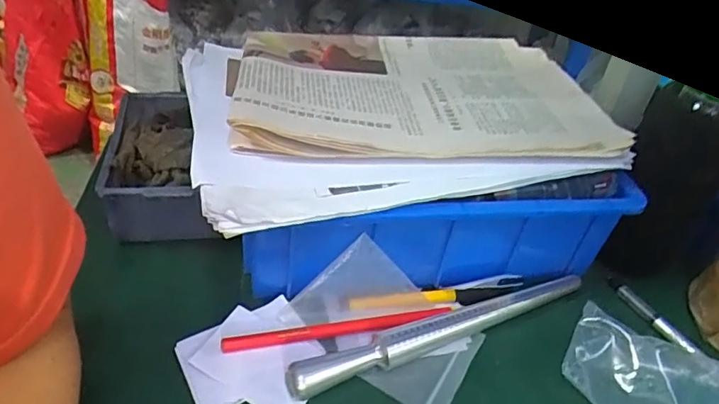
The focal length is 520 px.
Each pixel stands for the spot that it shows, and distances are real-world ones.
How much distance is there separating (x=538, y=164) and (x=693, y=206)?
12.8 cm

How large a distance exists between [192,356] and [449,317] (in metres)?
0.17

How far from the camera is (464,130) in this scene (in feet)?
1.23

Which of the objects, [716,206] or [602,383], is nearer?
[602,383]

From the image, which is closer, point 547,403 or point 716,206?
point 547,403

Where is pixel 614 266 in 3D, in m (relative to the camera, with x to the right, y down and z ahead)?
(0.203, 0.052, 0.413)

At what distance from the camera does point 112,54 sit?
2.04 metres

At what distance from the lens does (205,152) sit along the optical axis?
36.2 centimetres

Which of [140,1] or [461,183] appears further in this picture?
[140,1]

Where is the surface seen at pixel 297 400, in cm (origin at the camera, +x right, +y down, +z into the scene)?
(-3.6, 11.6, 30.5)

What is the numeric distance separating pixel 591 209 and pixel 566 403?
0.13m

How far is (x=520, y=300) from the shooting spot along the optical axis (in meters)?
0.38

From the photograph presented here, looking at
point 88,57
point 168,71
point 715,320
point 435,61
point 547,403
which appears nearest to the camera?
point 547,403

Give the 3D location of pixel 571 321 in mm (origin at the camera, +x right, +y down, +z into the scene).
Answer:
(151, 85, 371)

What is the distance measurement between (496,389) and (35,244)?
27.2 cm

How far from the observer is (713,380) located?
34.3 centimetres

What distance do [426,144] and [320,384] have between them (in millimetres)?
172

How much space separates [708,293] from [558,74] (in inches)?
8.11

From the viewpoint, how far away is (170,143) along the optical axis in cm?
40.2

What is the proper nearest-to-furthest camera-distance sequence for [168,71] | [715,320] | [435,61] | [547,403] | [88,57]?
[547,403] → [715,320] → [435,61] → [88,57] → [168,71]

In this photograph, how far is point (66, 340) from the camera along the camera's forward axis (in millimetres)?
260

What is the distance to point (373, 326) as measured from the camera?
35.5 centimetres

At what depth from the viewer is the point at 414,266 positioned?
38.9 centimetres
